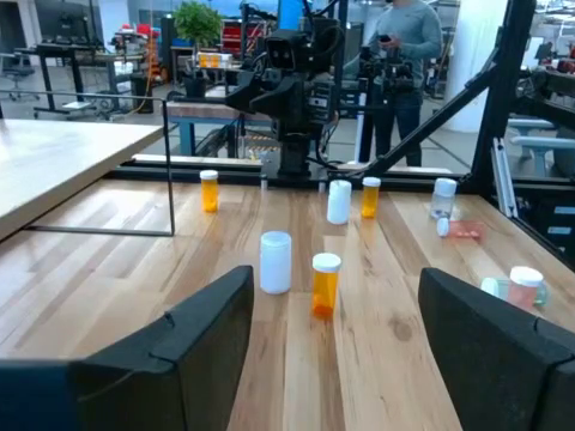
Which lies at a shorter distance from the camera: pixel (0, 83) or pixel (35, 275)? Answer: Pixel (35, 275)
Which has the lower depth value, pixel (466, 42) or pixel (235, 375)? Answer: Pixel (235, 375)
Guess how far pixel (32, 48) is from the lens. Measure in metres. Answer: 4.31 m
Estimate how far from the lens pixel (399, 340) is. Measure in metres. Answer: 0.35 m
